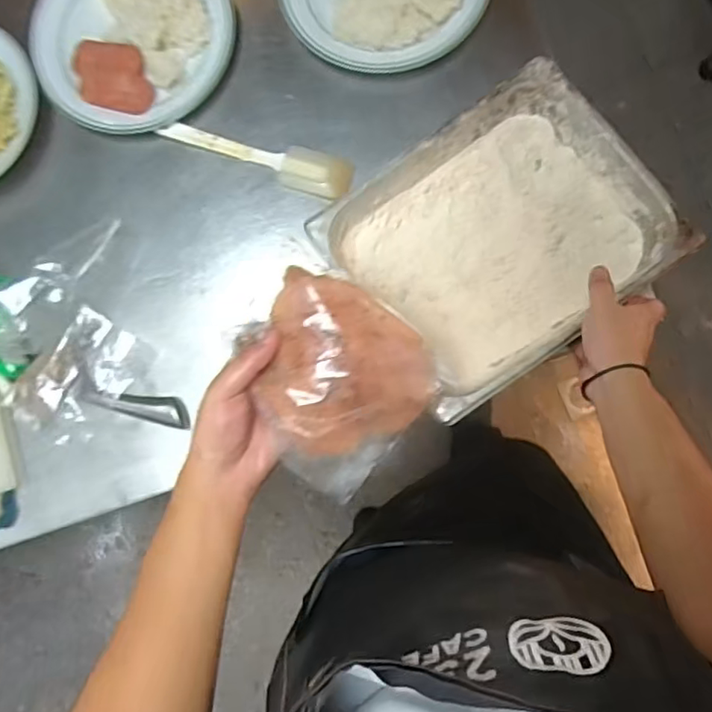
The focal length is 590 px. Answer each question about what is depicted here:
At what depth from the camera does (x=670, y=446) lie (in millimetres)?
471

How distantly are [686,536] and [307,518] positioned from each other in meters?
1.152

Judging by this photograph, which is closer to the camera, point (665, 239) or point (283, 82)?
point (665, 239)

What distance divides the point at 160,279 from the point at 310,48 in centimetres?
33.2

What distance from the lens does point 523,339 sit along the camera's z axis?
2.106ft

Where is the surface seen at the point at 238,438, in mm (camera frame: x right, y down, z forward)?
(-93, 65, 464)

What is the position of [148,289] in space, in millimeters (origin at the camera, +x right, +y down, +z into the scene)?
(-243, -78, 692)

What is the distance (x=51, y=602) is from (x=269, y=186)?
1419 mm

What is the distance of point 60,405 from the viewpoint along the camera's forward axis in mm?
659

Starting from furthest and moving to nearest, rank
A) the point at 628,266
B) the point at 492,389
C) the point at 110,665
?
1. the point at 628,266
2. the point at 492,389
3. the point at 110,665

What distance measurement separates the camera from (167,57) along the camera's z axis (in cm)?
71.1

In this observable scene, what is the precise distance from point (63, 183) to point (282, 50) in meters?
0.312

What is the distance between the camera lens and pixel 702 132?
146.1 centimetres

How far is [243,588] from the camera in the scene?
1.487m

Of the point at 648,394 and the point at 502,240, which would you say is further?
the point at 502,240

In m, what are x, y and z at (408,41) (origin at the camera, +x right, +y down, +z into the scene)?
(0.061, -0.367, 0.688)

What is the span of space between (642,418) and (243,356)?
33.0 cm

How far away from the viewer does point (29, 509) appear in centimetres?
69.6

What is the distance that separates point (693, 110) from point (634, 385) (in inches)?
51.47

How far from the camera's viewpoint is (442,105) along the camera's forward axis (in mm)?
694

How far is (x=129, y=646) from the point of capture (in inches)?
15.85

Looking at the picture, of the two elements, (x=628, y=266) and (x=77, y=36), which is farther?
(x=77, y=36)

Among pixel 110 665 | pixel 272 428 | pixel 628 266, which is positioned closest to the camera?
pixel 110 665
